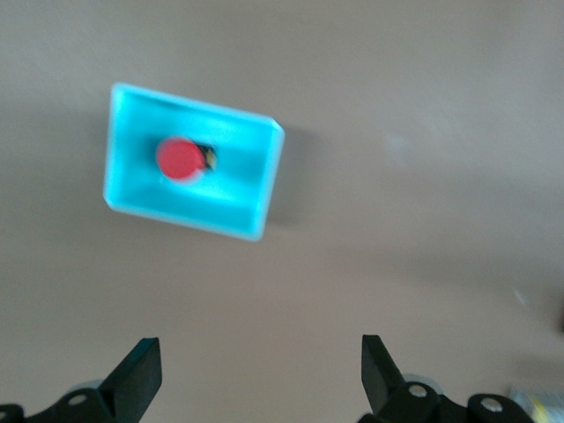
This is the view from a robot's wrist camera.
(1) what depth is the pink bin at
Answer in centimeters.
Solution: I can't spot any pink bin.
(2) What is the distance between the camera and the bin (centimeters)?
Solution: 37.9 centimetres
